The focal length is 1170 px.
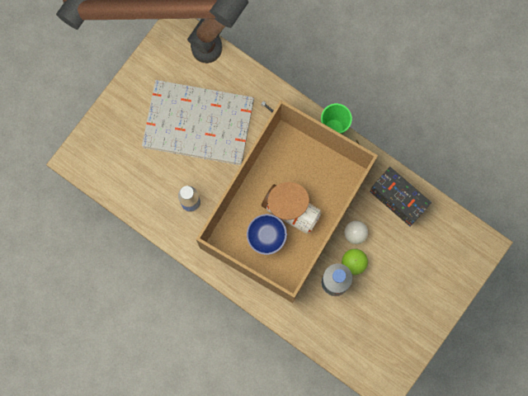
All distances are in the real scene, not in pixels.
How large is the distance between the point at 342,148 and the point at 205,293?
3.123 ft

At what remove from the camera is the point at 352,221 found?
2804 millimetres

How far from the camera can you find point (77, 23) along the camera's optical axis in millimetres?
2568

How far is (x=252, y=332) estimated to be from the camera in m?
3.557

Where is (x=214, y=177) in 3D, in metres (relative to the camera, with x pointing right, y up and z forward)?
(-0.122, 0.049, 2.861)

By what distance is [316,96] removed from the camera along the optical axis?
367.8 cm

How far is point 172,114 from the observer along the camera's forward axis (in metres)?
2.863

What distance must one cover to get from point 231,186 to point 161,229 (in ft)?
0.815

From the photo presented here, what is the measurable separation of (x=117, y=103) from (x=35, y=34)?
943 millimetres

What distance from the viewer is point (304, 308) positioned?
2.808m

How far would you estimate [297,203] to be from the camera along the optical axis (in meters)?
2.764

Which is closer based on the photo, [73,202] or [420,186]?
[420,186]

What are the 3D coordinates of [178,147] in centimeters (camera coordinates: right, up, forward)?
(-20.8, 12.3, 284.9)

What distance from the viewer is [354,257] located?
9.088 ft

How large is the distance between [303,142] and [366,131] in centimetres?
82.2
